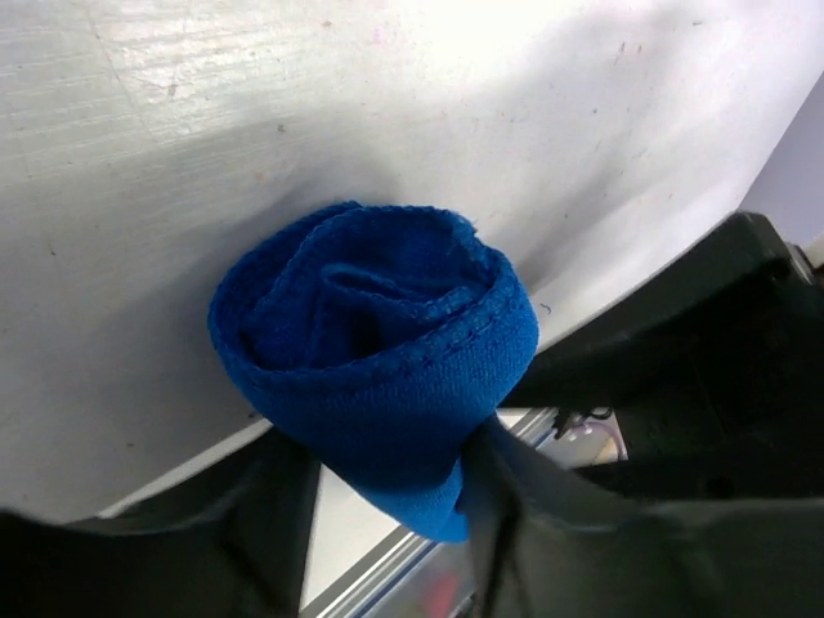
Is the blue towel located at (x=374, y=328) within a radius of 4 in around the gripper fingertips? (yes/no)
Yes.
